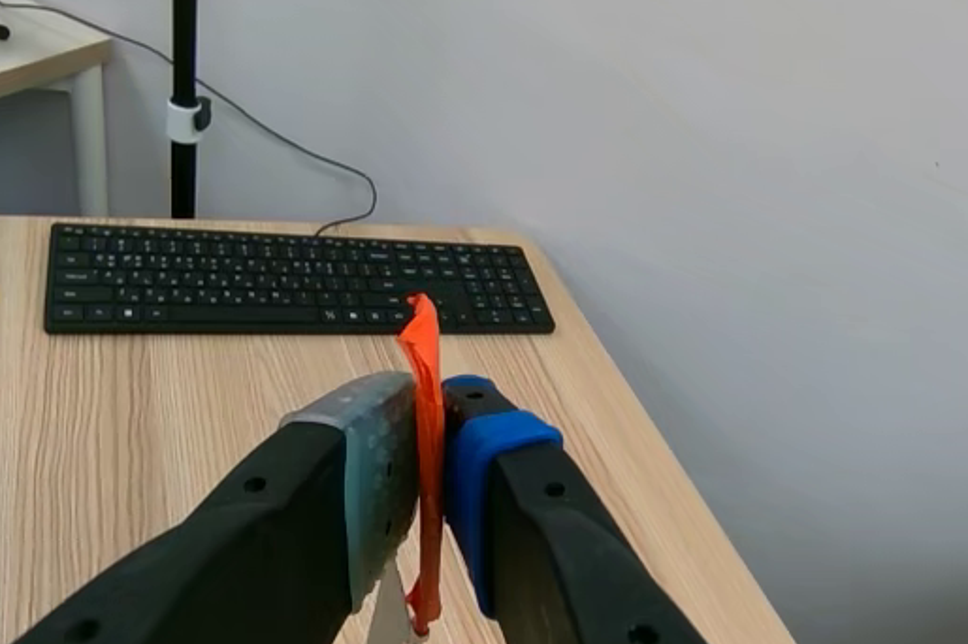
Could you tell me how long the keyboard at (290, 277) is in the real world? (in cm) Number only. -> 40.6
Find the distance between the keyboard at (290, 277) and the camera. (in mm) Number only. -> 609
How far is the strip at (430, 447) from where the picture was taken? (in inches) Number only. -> 4.7
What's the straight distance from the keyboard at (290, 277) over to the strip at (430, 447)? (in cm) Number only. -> 52.4
